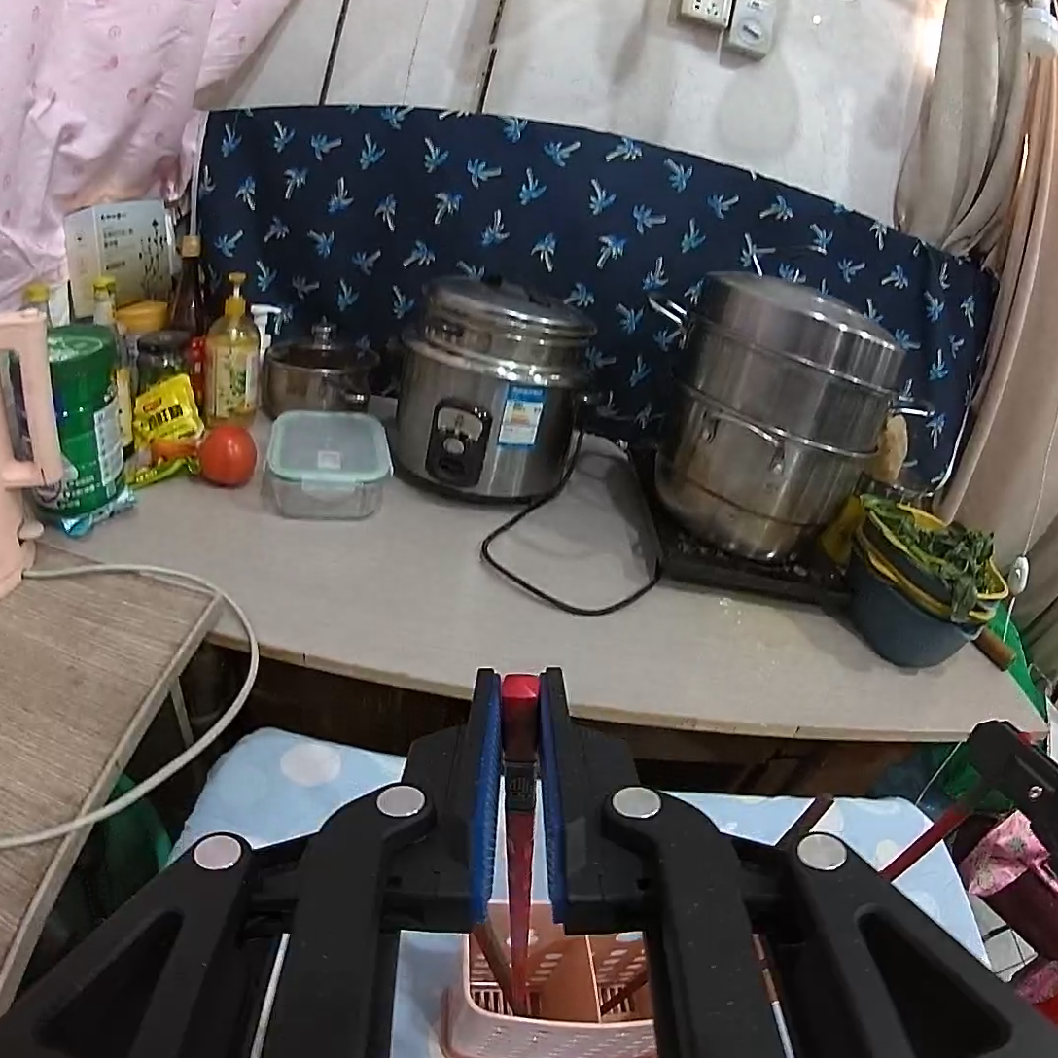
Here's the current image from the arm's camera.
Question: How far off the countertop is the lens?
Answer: about 37.1 centimetres

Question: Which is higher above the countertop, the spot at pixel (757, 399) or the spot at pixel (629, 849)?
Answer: the spot at pixel (629, 849)

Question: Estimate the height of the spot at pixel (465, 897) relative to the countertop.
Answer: about 29.8 centimetres

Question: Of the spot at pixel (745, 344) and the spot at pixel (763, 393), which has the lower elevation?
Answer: the spot at pixel (763, 393)

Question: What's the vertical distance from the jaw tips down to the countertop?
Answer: about 27.7 centimetres

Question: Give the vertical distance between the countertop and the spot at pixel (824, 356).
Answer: about 31.5 centimetres

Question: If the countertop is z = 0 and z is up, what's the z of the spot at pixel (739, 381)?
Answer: about 25.3 centimetres

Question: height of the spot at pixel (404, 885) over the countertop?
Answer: about 29.6 centimetres

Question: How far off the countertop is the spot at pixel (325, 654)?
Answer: about 0.0 centimetres

